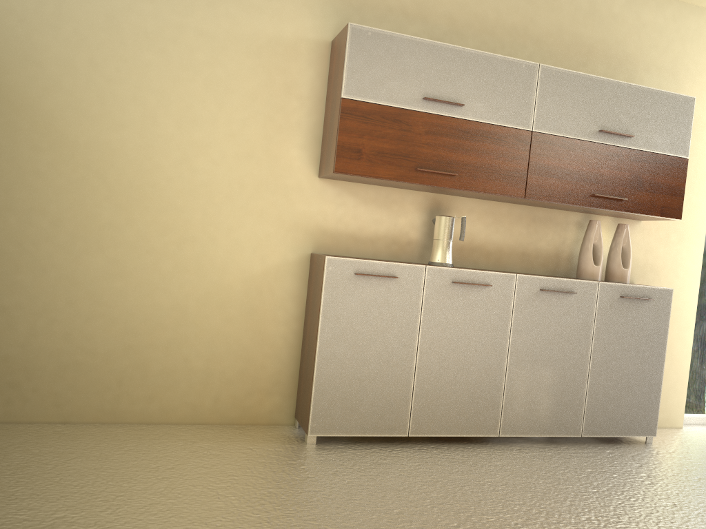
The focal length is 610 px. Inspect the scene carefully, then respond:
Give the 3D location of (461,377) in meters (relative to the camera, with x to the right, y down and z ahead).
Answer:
(0.62, 0.65, 3.51)

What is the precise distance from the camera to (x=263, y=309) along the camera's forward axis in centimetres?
349

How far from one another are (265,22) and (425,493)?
260cm

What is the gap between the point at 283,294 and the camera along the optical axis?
3.52 meters

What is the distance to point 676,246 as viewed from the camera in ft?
14.2

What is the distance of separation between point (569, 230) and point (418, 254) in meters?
1.10

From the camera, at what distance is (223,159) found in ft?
11.1

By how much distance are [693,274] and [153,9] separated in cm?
395

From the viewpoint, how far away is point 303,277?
3548mm

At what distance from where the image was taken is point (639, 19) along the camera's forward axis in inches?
163

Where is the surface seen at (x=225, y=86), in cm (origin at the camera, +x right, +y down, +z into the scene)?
(-70, -98, 336)

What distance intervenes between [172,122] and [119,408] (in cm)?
157

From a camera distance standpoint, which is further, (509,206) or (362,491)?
(509,206)

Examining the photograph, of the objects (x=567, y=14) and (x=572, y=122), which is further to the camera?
(x=567, y=14)

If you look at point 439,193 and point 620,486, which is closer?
point 620,486

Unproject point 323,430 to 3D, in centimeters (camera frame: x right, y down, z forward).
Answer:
(-16, 89, 328)

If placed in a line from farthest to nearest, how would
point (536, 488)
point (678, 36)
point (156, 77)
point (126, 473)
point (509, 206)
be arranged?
point (678, 36) > point (509, 206) > point (156, 77) > point (536, 488) > point (126, 473)

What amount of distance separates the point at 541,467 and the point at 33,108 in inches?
127

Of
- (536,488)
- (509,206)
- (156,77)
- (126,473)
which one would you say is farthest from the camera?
(509,206)

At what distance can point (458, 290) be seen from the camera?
137 inches

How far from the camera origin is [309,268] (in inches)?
140

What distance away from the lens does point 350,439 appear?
3428mm

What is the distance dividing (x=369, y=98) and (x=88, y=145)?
58.5 inches
